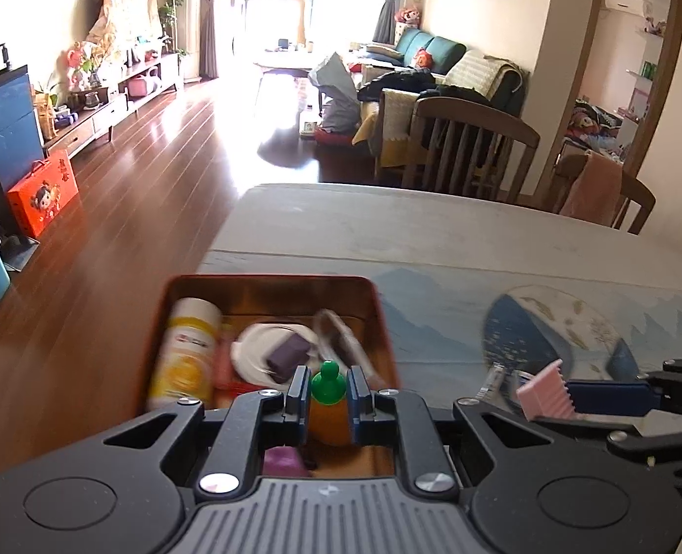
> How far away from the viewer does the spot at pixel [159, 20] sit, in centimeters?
291.5 cm.
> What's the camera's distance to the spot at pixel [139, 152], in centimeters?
230.3 cm.
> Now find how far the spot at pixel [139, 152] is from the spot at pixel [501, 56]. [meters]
2.646 m.
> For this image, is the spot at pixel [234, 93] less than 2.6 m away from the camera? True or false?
False.
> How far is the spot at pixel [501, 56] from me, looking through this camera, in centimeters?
198.8 cm.
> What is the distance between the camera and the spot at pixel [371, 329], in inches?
12.5 in.
